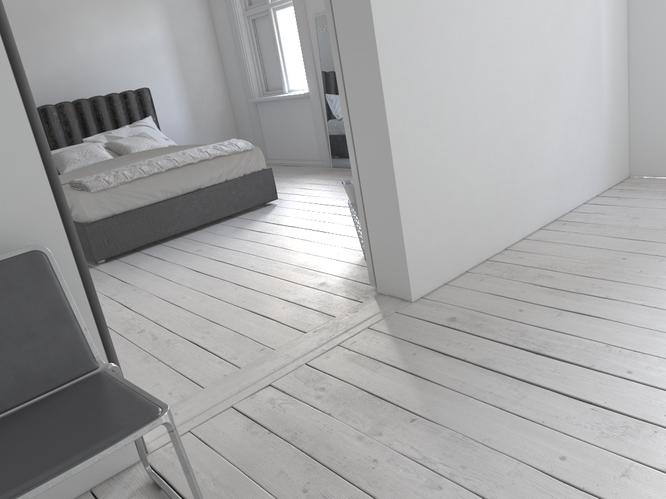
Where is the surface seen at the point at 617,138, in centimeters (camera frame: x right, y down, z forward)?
(188, -72, 381)

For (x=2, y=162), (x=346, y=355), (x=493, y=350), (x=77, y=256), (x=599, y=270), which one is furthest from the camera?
(x=599, y=270)

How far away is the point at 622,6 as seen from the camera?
11.9ft

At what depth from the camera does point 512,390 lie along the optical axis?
189 cm

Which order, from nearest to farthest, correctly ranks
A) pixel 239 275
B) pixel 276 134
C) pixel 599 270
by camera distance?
1. pixel 599 270
2. pixel 239 275
3. pixel 276 134

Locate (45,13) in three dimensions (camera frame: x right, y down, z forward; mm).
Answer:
(-2977, -2424, 5965)

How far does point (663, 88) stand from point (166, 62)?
532 cm

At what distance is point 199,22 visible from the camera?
7.08 m

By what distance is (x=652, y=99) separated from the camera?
374cm

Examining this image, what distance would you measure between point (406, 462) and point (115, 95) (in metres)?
5.51

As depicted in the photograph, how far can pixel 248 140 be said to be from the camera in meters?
7.48

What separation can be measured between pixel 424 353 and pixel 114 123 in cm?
500

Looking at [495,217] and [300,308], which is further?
[495,217]

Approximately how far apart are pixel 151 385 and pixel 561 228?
7.60 feet

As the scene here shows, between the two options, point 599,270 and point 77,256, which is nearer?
point 77,256

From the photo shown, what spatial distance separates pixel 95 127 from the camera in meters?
5.96

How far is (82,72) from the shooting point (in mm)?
6271

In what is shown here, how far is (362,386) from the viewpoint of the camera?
2053 mm

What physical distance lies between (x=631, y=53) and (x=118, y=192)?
11.9ft

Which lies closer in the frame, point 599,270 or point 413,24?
point 413,24

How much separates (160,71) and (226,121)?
1.04m

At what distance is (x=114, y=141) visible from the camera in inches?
220

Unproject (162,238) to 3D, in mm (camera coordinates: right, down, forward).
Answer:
(-1305, -72, 4424)
